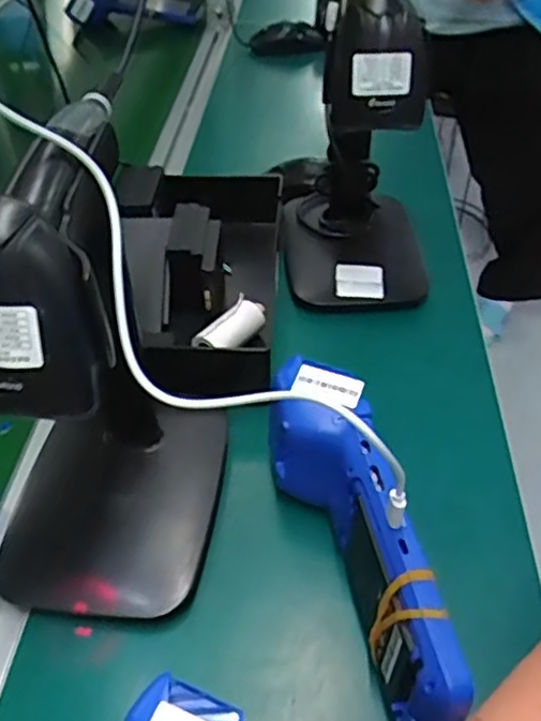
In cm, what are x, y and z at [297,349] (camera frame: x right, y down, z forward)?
(2.3, -0.9, 58.7)

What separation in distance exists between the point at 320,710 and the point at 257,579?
0.085 meters

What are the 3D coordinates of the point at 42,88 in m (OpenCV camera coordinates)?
(-0.438, -0.522, 1.350)

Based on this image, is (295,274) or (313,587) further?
(295,274)

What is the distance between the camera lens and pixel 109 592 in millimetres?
393

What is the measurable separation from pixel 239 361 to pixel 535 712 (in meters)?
0.279

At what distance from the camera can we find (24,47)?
1.373m

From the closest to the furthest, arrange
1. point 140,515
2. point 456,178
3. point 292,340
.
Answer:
point 140,515, point 292,340, point 456,178

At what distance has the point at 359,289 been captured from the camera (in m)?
0.599

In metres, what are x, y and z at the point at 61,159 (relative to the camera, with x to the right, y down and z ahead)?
(-0.091, -0.087, 0.305)

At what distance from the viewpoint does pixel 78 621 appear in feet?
1.272

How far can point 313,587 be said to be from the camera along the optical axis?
40.7 cm

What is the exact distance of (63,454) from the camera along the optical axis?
0.438m

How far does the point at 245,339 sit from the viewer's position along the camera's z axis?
54.5 cm

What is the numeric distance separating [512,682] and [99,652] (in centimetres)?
21.7

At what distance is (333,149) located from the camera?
614mm

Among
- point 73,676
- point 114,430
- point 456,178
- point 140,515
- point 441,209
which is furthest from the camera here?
point 456,178

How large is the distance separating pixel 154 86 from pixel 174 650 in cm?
131.4

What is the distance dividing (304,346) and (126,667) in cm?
29.8

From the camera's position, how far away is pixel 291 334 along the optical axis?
586 mm

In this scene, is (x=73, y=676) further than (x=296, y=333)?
No

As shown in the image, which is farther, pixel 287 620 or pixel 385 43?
pixel 385 43

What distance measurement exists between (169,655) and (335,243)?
0.397 meters
